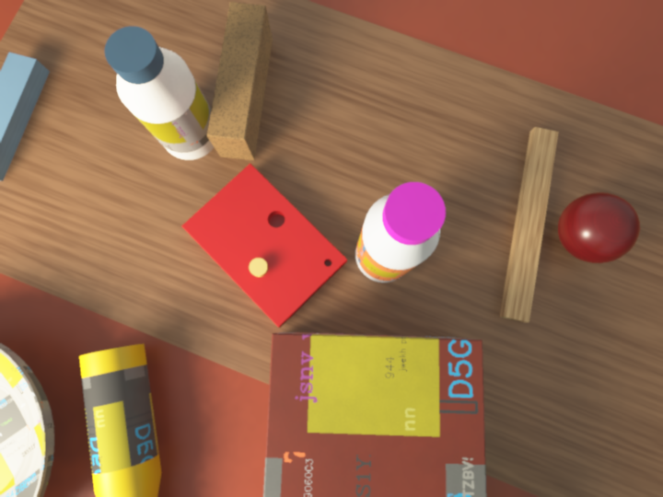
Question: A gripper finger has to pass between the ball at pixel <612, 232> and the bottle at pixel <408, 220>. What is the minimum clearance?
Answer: 108 mm.

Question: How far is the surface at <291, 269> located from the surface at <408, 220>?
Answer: 139 mm.

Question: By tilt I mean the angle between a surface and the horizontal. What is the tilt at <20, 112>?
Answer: 90°.

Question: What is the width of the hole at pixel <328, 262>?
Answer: 6 mm.

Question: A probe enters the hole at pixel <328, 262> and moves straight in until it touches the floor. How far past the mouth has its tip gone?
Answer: 10 mm.

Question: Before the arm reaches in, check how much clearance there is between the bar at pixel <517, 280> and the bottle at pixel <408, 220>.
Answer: 75 mm.

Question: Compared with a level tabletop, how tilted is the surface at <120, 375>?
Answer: 32°.

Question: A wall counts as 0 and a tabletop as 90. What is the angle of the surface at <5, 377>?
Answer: 61°.

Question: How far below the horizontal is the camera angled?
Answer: 80°.

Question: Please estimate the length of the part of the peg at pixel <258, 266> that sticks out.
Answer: 7 mm.

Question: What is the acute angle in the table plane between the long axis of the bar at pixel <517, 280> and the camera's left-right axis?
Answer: 77°.

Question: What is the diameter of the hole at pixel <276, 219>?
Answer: 14 mm.

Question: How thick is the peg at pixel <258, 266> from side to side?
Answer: 13 mm.

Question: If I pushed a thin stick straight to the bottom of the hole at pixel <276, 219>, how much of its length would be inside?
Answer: 11 mm.

